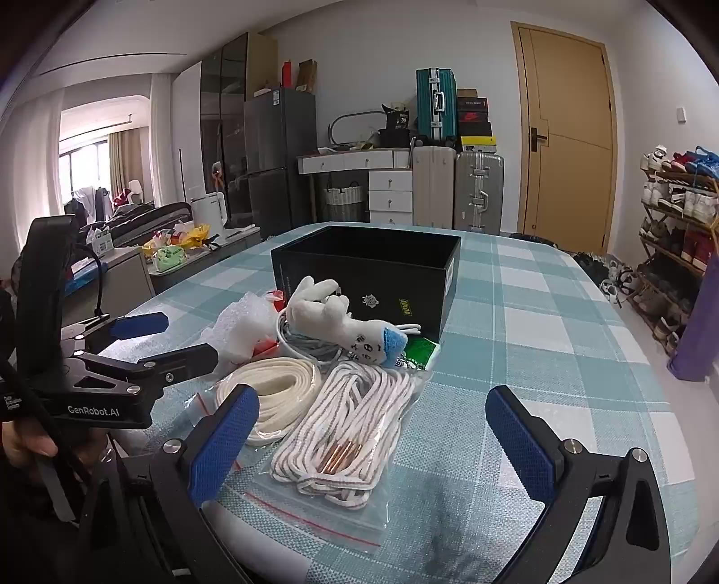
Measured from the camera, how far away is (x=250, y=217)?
2.61 m

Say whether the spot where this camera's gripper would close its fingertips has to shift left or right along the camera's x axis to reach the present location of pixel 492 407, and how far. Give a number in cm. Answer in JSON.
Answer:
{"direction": "right", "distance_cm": 4.7}

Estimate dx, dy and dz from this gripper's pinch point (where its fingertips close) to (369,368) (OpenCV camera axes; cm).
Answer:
(-0.3, 0.1, 5.3)

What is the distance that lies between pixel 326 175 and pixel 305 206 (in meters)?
0.36

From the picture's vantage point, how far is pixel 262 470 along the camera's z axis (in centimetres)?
13.5

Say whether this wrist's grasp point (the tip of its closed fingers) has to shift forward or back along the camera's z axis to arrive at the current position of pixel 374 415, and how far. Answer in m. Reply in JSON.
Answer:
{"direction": "forward", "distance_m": 0.023}

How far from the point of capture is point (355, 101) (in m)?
1.96

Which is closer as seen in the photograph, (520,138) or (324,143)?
(520,138)

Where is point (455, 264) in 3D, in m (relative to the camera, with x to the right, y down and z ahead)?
(0.085, -0.048, 0.274)

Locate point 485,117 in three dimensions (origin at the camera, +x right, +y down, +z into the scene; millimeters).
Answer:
(806, -1395, 1508)

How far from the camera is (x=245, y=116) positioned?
191.8 centimetres

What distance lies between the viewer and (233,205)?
8.738 ft

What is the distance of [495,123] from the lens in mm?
1716

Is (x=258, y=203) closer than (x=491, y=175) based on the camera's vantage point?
No

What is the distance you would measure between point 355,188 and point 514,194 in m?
1.34

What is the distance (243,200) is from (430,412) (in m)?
3.04

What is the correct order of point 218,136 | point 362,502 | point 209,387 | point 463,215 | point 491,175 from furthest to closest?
point 218,136 → point 463,215 → point 491,175 → point 209,387 → point 362,502

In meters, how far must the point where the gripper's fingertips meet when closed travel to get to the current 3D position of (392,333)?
0.05

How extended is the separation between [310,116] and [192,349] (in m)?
2.75

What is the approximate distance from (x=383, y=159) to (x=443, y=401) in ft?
6.61

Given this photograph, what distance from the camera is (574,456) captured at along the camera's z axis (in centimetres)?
5.6

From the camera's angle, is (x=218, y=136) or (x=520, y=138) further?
(x=218, y=136)

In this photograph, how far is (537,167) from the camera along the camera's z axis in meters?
1.76

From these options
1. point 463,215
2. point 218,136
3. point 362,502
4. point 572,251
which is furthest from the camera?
point 218,136

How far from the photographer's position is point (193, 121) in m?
2.12

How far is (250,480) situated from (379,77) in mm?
2721

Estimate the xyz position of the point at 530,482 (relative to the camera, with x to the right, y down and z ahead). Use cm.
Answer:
(4.8, 5.3, 6.3)
